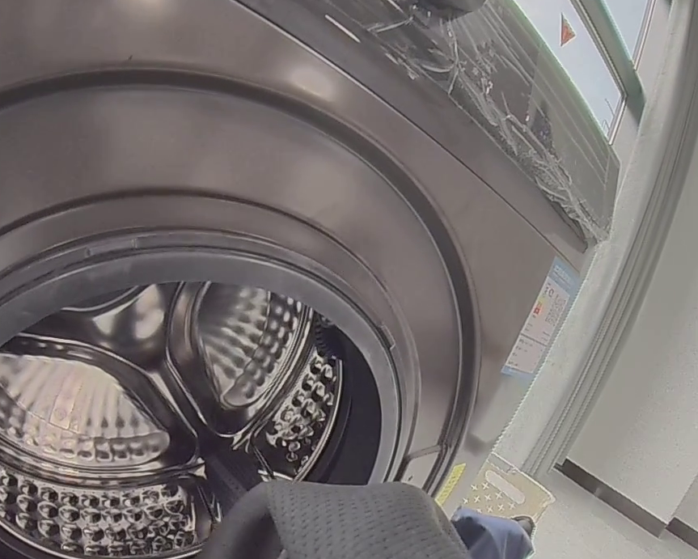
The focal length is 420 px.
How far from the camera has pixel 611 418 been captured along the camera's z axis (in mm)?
1988

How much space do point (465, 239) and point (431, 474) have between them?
21.2cm

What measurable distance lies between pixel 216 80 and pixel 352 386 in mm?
223

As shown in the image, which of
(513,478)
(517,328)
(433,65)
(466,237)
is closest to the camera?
(433,65)

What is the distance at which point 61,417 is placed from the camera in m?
0.422

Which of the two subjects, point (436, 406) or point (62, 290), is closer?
point (62, 290)

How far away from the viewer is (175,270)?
17.4cm

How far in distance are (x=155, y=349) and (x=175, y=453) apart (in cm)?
17.1

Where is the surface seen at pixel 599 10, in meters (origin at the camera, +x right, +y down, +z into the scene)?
(1.053, -1.136, 1.444)

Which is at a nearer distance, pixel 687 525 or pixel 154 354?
pixel 154 354

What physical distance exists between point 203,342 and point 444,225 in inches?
14.52

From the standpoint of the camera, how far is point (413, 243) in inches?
9.87

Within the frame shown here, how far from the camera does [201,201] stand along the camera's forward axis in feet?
0.587

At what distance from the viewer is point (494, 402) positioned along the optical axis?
0.355 meters

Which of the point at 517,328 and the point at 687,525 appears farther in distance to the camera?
the point at 687,525

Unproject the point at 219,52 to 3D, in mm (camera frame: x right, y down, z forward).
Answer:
(-52, -93, 154)

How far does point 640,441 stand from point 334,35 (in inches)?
96.77

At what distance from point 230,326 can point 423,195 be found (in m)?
0.375

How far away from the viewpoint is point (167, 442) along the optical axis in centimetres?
51.5

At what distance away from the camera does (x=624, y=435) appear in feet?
6.275

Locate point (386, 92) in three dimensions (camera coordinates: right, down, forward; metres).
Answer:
(0.019, -0.092, 0.198)

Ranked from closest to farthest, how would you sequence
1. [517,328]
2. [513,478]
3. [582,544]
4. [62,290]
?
[62,290], [517,328], [513,478], [582,544]

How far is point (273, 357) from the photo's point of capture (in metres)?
0.592
